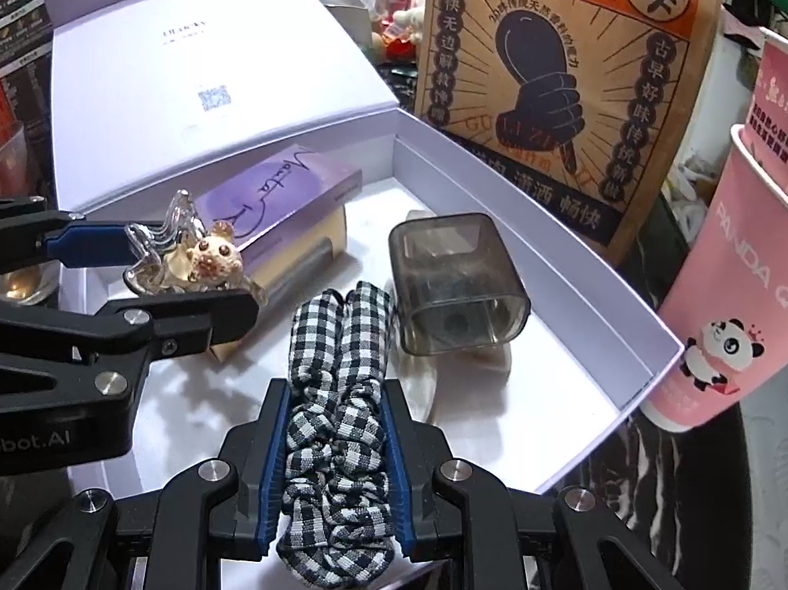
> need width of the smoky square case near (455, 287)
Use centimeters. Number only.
4
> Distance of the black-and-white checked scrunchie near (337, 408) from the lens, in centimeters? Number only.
10
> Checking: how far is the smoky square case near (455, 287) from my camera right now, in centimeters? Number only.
13
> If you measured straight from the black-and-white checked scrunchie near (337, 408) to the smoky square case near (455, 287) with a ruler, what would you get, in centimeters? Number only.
6
